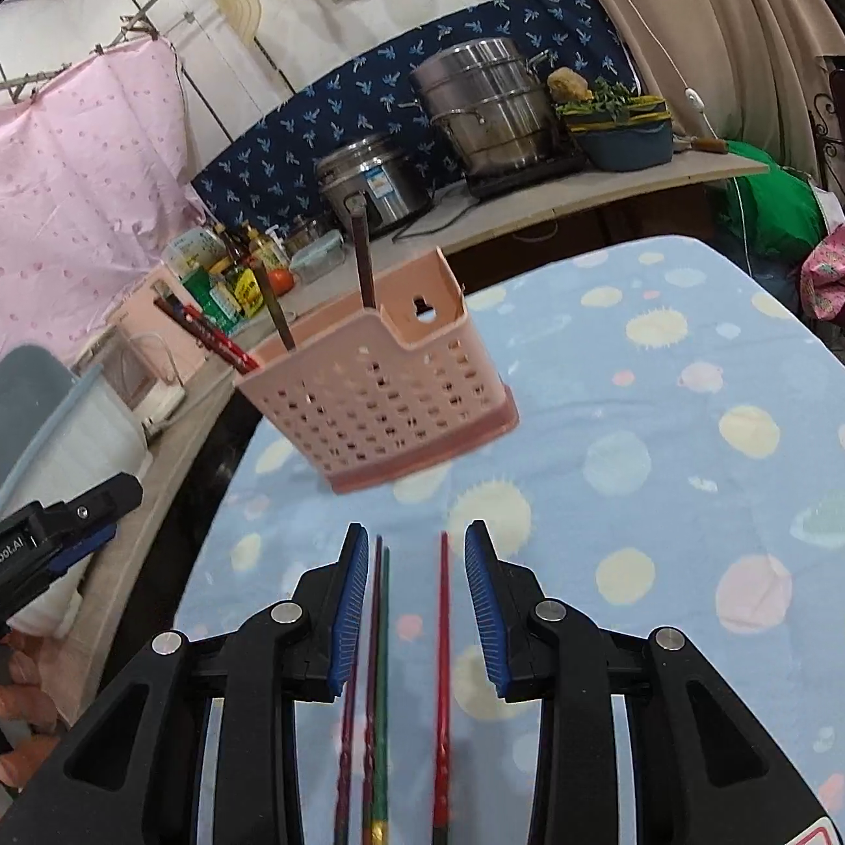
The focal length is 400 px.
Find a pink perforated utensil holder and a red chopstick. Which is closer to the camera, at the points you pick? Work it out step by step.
Pink perforated utensil holder: at (385, 394), depth ≈ 29.4 cm
Red chopstick: at (442, 764), depth ≈ 16.5 cm
Comparison: 16.5 < 29.4
Closer to the camera: red chopstick
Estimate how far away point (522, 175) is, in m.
0.708
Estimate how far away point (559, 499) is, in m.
0.254
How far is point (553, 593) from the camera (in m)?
0.213
